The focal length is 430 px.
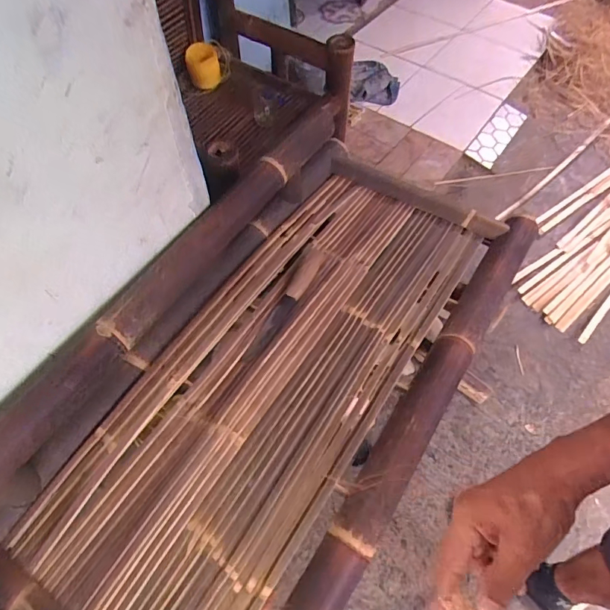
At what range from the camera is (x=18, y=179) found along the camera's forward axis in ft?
1.79

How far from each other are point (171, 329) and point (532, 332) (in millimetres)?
1092

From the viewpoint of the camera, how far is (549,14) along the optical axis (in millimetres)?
2231

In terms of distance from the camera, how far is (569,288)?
143.8 cm

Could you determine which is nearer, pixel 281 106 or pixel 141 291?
pixel 141 291

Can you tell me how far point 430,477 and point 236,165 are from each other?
3.001 feet

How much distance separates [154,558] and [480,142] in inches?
69.74

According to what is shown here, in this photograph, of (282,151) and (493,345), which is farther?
(493,345)

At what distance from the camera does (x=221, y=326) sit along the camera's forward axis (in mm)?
901

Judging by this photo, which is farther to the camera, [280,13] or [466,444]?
[280,13]

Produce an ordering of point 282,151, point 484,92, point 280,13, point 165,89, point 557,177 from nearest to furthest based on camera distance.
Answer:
point 165,89
point 282,151
point 280,13
point 557,177
point 484,92

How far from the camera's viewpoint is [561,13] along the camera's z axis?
2201mm

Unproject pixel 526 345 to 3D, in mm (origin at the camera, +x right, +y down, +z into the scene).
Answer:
(683, 125, 1337)

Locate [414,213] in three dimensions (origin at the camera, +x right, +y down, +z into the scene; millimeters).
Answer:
(273, -227, 1078)

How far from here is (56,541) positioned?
735 millimetres

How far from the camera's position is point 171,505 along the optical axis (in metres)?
0.75

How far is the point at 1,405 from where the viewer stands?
712 mm

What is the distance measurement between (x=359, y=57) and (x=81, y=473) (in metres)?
1.91

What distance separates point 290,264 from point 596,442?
742 mm

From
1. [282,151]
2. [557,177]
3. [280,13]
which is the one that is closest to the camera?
[282,151]

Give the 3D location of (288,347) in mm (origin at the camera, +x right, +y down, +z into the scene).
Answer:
(-33, 87, 886)

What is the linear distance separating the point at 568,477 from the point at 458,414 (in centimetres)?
92.6

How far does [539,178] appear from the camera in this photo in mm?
1709
